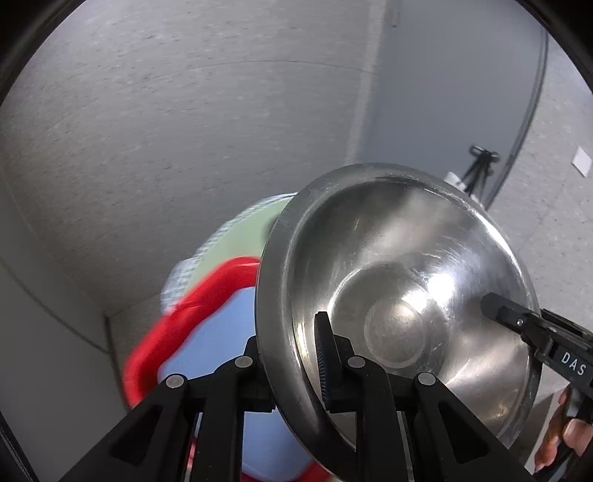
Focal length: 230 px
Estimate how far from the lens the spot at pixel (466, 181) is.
928 millimeters
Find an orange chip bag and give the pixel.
Not found
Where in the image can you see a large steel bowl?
(400, 282)
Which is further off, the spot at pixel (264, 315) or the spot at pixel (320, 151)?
The spot at pixel (320, 151)
